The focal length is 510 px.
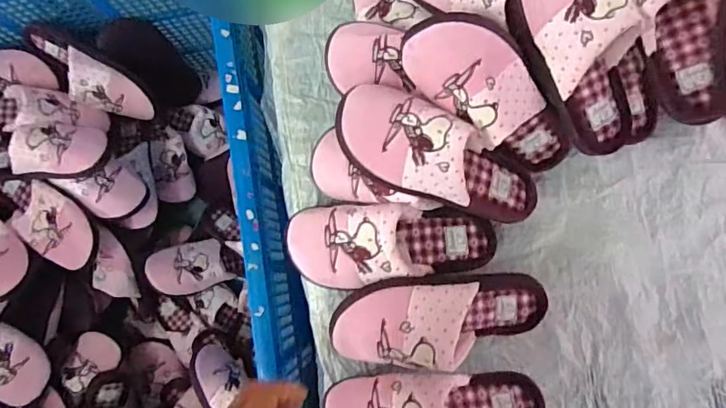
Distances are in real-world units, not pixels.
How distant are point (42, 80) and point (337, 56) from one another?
66.3 cm

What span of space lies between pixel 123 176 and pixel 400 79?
0.580 meters

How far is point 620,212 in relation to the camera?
63.2 cm

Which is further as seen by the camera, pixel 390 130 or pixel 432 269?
pixel 432 269

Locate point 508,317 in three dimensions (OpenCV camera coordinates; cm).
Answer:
(16.9, 13.2, 59.6)

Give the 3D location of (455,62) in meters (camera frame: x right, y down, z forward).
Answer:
(0.091, -0.139, 0.506)

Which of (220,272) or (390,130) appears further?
(220,272)

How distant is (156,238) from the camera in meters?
1.113

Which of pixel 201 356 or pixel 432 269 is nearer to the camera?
pixel 432 269

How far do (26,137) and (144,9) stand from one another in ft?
0.998

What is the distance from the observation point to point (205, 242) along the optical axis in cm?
103.3

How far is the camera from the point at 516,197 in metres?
0.588

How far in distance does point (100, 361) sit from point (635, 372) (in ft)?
2.965

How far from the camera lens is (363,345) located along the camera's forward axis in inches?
22.38

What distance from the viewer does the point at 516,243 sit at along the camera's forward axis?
2.069 feet

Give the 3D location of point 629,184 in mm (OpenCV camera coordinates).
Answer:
(328, -24, 636)

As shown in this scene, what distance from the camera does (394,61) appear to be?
569 mm

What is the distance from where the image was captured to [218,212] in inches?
42.35

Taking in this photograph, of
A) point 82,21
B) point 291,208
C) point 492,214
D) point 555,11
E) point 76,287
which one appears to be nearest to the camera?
point 555,11

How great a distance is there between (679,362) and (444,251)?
0.985 ft

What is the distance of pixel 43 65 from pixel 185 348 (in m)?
0.600

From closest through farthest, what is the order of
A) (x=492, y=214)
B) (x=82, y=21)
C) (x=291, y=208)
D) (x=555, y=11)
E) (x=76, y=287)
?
(x=555, y=11) < (x=492, y=214) < (x=291, y=208) < (x=82, y=21) < (x=76, y=287)

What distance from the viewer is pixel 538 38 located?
525mm
